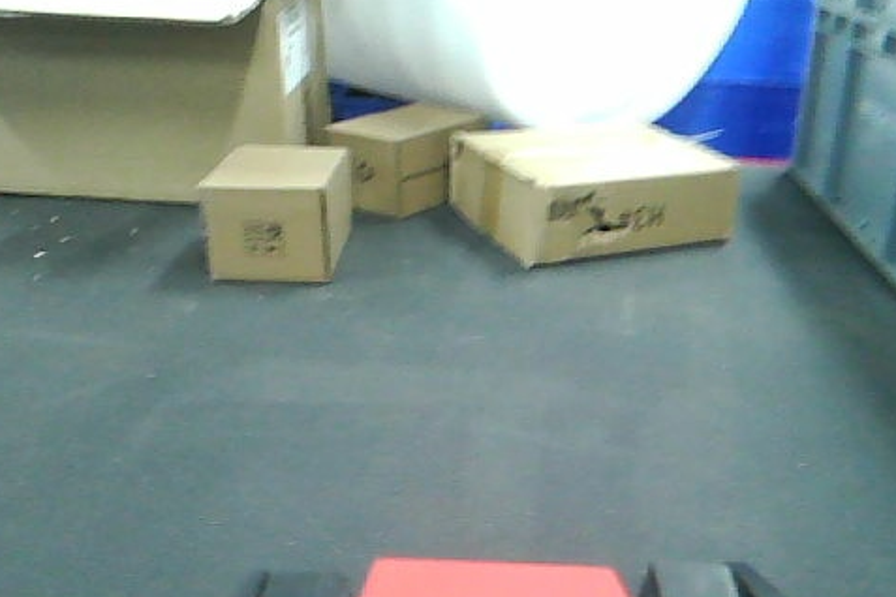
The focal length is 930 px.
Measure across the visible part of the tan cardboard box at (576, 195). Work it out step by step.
Physical span ≈ 31.1 cm
Edge pixels: (453, 202), (736, 187)
Apparent span = √((736 - 453)² + (202 - 187)²) = 283 px
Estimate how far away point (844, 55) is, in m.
1.04
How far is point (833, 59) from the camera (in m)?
1.09
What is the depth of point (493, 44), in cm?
106.4
